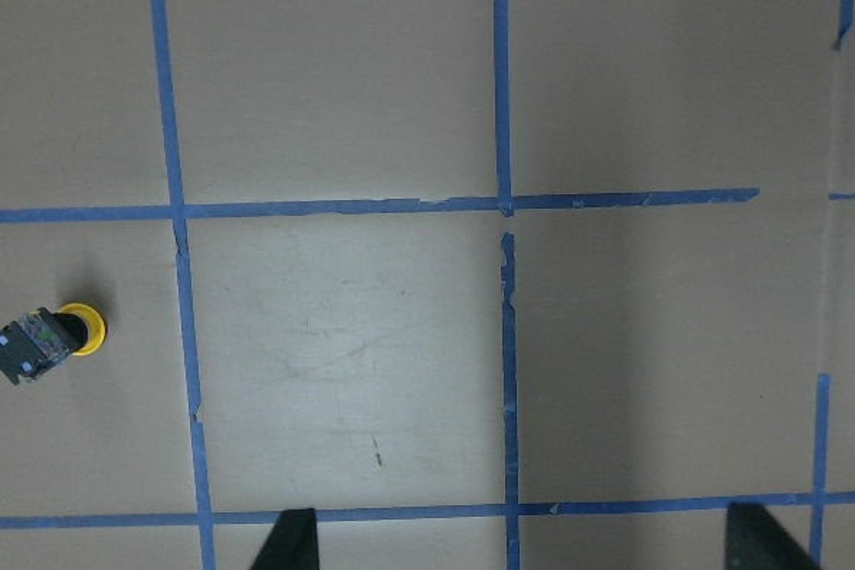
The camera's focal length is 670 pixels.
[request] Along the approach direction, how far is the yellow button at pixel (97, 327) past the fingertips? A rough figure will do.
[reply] 0.33 m
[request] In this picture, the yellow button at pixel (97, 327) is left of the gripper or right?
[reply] left
